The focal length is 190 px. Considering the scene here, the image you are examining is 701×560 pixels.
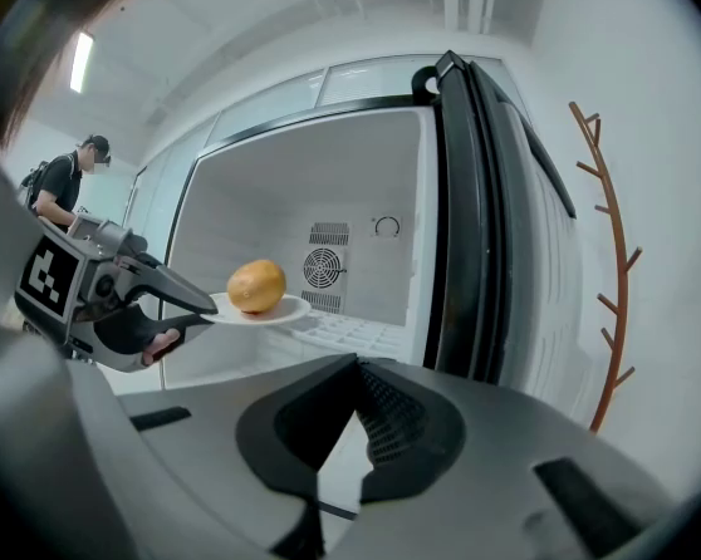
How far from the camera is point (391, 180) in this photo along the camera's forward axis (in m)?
0.25

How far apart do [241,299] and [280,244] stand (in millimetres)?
247

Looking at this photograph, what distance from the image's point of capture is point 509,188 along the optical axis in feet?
0.24

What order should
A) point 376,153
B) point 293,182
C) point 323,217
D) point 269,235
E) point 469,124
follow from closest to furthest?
point 469,124 < point 376,153 < point 293,182 < point 323,217 < point 269,235

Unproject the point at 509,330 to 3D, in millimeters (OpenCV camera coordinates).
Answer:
(73, 25, 71)

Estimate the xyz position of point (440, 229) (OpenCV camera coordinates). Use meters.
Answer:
(0.064, -0.035, 0.123)

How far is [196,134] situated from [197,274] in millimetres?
2107

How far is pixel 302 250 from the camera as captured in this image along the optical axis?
39.5cm

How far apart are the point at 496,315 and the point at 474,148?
0.303ft

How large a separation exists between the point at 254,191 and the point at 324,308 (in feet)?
0.90

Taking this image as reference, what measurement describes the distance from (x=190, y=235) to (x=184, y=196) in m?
0.07

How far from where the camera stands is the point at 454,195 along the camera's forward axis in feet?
0.32

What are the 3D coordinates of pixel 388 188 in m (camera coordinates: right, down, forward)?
(0.063, -0.148, 0.283)

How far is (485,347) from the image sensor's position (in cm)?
7.7

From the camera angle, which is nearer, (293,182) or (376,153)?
(376,153)

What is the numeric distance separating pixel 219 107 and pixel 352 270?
7.283ft

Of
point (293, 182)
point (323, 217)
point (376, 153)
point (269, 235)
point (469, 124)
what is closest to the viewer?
point (469, 124)

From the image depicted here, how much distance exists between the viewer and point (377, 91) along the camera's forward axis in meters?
0.67

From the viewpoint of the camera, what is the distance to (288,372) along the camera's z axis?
85 millimetres

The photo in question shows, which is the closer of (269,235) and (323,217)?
(323,217)

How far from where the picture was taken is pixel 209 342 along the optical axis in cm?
31.5

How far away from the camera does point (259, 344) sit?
41.4cm

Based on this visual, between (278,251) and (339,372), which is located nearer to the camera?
(339,372)
